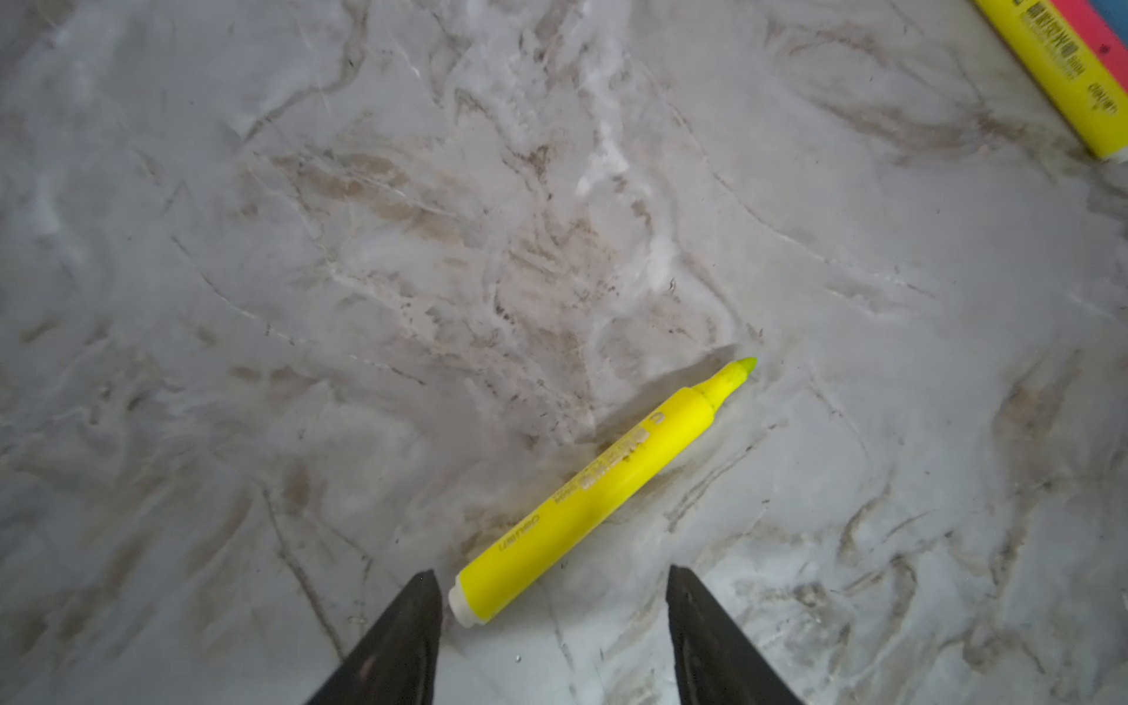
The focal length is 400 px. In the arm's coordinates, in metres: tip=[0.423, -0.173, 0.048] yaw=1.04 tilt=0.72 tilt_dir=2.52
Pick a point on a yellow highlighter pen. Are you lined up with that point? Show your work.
Yellow highlighter pen: pixel (503, 571)
Where the gripper would land, going straight down: (546, 575)
Error right in the image ≈ -0.014 m
Error up in the image ≈ 0.001 m
Image right, in the arm's axes = (cos(yaw), sin(yaw)) = (cos(1.04), sin(1.04)) = (0.506, 0.862)
Image up, in the arm's axes = (-sin(yaw), cos(yaw)) = (-0.862, 0.506)
Move = error right × image right + error up × image up = -0.014 × (0.506, 0.862) + 0.001 × (-0.862, 0.506) = (-0.008, -0.012) m
New position = tip + move = (0.423, -0.173) + (-0.008, -0.012) = (0.415, -0.185) m
Distance to move = √((-0.008)² + (-0.012)²) = 0.014 m
Lined up (within 0.02 m)? 0.014 < 0.02, so yes
